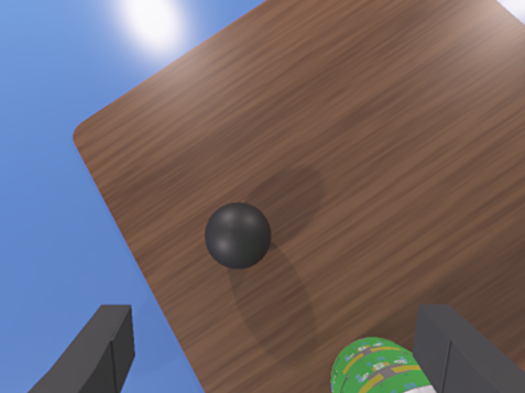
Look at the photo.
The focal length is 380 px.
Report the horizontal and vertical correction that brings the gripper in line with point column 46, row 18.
Left by 19cm; up by 13cm
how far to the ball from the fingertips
Approximately 11cm
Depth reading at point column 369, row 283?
Approximately 24cm
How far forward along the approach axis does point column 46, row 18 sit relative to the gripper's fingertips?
Approximately 28cm
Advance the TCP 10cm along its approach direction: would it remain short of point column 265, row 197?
Yes
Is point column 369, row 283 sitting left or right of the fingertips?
Right
